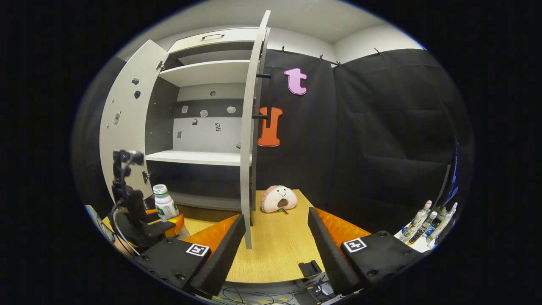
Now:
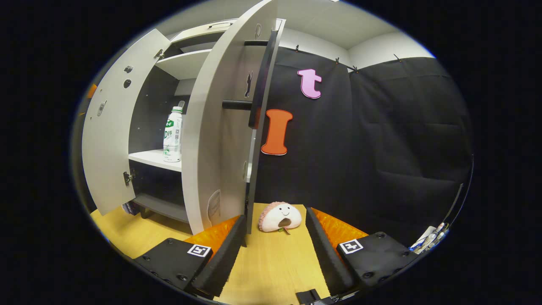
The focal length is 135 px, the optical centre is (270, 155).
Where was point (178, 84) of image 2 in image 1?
[179, 91]
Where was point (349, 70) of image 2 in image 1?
[332, 65]
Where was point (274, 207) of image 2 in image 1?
[272, 189]
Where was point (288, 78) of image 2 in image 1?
[276, 78]
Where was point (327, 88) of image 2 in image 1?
[312, 84]
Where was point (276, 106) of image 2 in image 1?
[267, 104]
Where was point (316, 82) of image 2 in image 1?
[301, 80]
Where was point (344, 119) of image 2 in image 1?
[329, 111]
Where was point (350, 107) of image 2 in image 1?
[335, 100]
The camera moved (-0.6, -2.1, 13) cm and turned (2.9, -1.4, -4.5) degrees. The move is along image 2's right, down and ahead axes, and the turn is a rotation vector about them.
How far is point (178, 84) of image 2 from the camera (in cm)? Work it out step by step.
In image 1: (179, 91)
Lens distortion: too large to triangulate
Depth: about 54.0 cm
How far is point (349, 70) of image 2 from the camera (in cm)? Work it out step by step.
In image 1: (332, 65)
Lens distortion: too large to triangulate
Depth: about 84.5 cm
